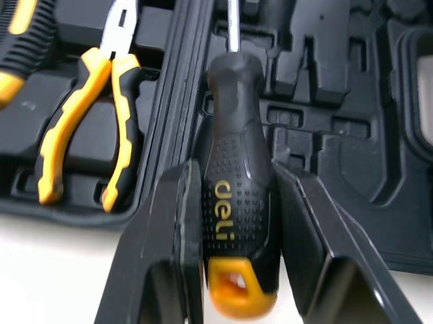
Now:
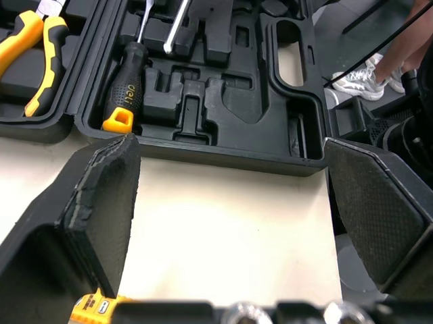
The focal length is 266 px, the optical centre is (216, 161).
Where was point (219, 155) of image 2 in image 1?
hidden
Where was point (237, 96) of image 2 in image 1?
[352, 152]
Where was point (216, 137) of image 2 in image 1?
hidden
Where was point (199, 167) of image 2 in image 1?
hidden
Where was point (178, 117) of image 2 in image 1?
hidden
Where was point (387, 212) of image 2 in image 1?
on the gripper
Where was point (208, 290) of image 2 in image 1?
out of view
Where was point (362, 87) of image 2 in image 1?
out of view
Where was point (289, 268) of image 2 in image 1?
out of view
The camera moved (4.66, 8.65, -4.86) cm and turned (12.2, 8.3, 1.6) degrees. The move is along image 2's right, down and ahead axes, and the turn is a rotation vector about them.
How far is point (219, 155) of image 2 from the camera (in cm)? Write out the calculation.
Same point in image 1: hidden, so can't triangulate
Estimated depth ≈ 18.3 cm
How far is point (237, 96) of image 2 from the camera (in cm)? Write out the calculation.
Same point in image 1: (352, 152)
Lens distortion: small
Corrected for the turn = (352, 152) rotated by (-12.2, -8.3, -1.6) degrees = (308, 205)
Disparity in y = 205 − 96 = 109 px
Pixels from centre = 205 − 161 = 44 px
Depth = (focal length × move down − pixels from centre × move ahead) ÷ disparity = (266 × 8.65 − 44 × (-4.86)) ÷ 109 = (2300.9 − (-213.84)) ÷ 109 = 2514.74 ÷ 109 = 23.1 cm
